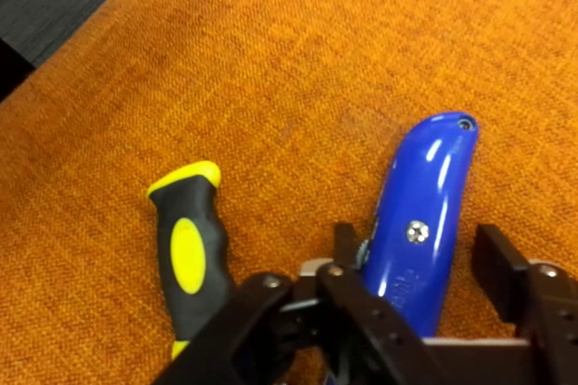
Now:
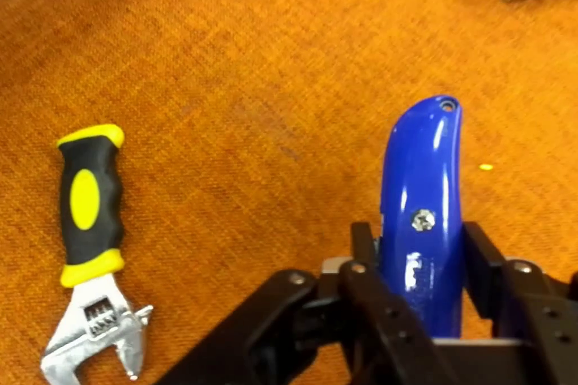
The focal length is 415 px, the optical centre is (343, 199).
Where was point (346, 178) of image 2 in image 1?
[497, 188]
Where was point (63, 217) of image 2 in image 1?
[165, 281]
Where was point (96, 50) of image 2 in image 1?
[175, 82]
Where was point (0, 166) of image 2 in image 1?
[86, 228]
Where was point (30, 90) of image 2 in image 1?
[110, 137]
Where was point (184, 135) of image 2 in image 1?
[288, 162]
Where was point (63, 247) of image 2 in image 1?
[167, 317]
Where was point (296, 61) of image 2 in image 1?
[406, 55]
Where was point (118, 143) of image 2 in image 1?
[216, 182]
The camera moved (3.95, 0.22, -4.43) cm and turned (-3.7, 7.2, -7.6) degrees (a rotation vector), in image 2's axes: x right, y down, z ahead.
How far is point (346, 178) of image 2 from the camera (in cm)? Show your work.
Match in image 1: (497, 188)
Lens distortion: small
Without the rotation = (497, 188) rotated by (3.7, -7.2, 7.6) degrees = (442, 178)
Disparity in x = 442 - 346 = 96 px
Pixels from centre = 442 - 343 = 99 px
Depth = (focal length * move right - pixels from centre * move ahead) / disparity = (415 * 3.95 - 99 * (-4.43)) / 96 = (1639.25 - (-438.57)) / 96 = 2077.82 / 96 = 21.6 cm
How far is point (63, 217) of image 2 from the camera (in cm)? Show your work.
Match in image 1: (165, 281)
Lens distortion: small
Without the rotation = (165, 281) rotated by (3.7, -7.2, 7.6) degrees = (93, 229)
Disparity in x = 93 - 63 = 30 px
Pixels from centre = 93 - 343 = -250 px
Depth = (focal length * move right - pixels from centre * move ahead) / disparity = (415 * 3.95 - (-250) * (-4.43)) / 30 = (1639.25 - 1107.5) / 30 = 531.75 / 30 = 17.7 cm
